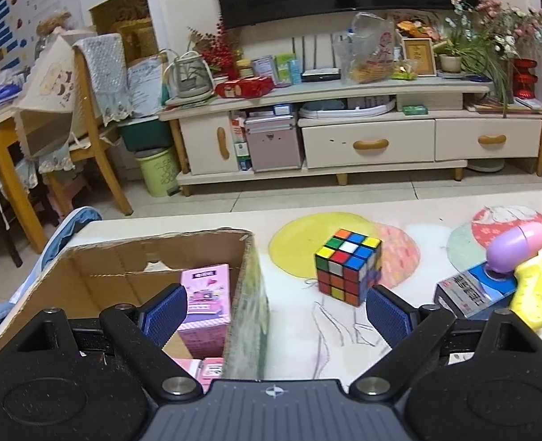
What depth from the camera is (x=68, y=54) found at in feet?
3.474

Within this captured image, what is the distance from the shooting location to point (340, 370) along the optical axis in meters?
0.256

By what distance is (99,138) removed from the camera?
4.238 feet

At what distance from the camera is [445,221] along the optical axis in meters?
0.398

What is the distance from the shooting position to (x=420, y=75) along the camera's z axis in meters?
1.216

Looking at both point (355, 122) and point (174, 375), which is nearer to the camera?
point (174, 375)

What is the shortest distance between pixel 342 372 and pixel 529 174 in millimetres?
1481

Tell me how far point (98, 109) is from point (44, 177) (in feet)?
1.450

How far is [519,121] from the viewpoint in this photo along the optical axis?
1076 mm

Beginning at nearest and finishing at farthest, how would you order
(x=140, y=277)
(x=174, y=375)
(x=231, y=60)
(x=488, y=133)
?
(x=174, y=375) → (x=140, y=277) → (x=488, y=133) → (x=231, y=60)

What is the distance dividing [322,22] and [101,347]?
1554mm

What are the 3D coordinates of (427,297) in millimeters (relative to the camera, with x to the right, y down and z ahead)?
(155, 77, 302)

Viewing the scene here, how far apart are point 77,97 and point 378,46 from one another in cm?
123.8

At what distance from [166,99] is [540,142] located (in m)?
1.733

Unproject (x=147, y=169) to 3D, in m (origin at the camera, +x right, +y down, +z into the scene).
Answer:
(-0.582, -0.240, 1.485)

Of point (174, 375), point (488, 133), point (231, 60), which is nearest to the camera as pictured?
point (174, 375)

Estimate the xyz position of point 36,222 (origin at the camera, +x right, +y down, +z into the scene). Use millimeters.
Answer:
(-1068, 5, 1245)

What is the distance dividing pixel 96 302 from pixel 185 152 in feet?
3.915

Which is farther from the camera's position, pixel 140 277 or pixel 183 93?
pixel 183 93

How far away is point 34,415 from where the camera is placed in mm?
45

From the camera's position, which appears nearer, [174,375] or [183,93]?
[174,375]

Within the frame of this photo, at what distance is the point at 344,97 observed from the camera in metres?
1.218

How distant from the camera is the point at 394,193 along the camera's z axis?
1238mm
